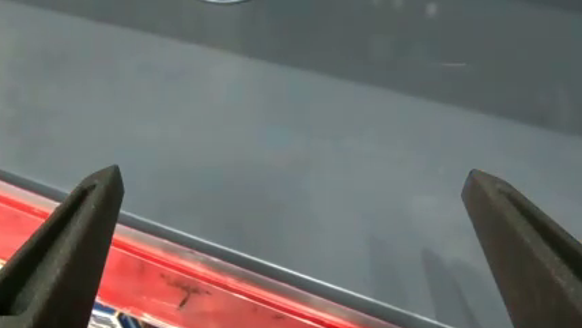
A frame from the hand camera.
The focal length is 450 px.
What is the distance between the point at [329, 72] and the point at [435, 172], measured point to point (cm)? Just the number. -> 8
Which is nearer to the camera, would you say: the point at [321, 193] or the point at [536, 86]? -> point at [321, 193]
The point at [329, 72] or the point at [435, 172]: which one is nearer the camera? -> point at [435, 172]
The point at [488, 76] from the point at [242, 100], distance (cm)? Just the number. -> 14
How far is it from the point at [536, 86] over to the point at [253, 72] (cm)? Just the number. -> 16
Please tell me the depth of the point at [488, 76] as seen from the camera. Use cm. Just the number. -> 26
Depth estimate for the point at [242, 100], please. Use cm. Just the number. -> 24
